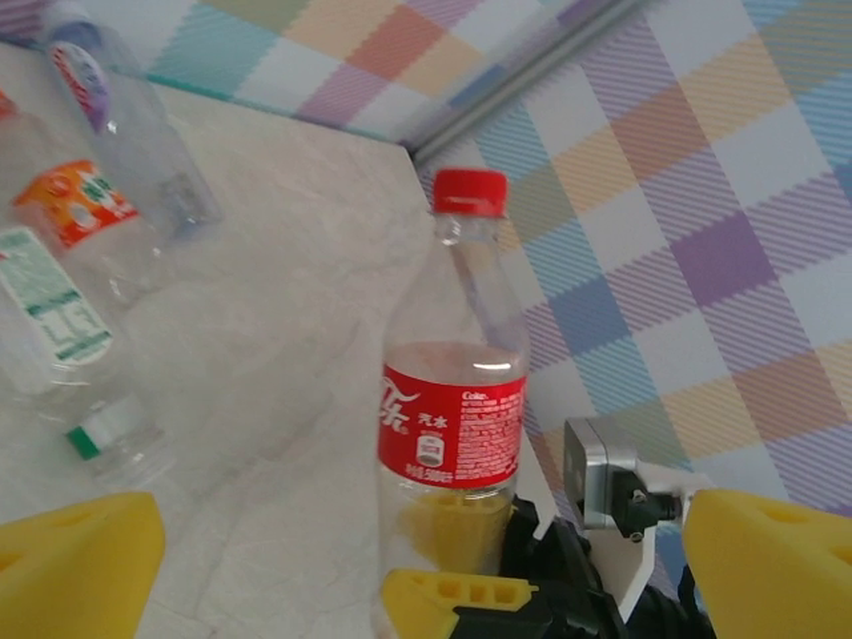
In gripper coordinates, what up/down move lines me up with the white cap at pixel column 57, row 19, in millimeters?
Move 103 mm up.
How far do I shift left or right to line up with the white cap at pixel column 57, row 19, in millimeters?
Maybe 252 mm left.
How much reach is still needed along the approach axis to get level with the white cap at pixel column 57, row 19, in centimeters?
35.0 cm from the fingertips.
